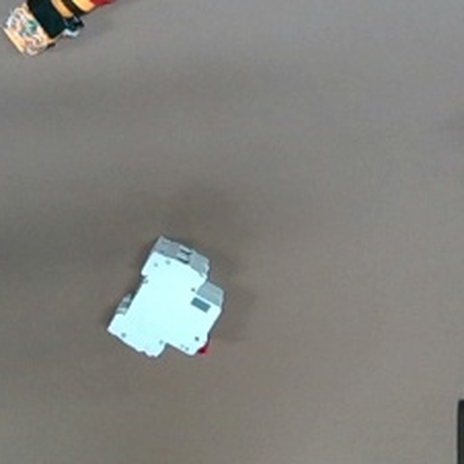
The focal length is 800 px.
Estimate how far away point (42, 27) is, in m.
0.554
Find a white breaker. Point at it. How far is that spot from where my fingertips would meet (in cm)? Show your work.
Where the fingertips would meet: pixel (223, 417), depth ≈ 16.4 cm
White breaker: pixel (173, 308), depth ≈ 58.7 cm
Forward = object depth − fingertip depth = 58.7 − 16.4 = 42.3 cm
Right of the fingertips ≈ -6.5 cm
Down from the fingertips ≈ 7.4 cm
Distance = √(forward² + right² + down²) = √(42.3² + (-6.5)² + 7.4²) = 43.4 cm
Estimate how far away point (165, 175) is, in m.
0.604
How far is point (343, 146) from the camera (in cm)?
60.0
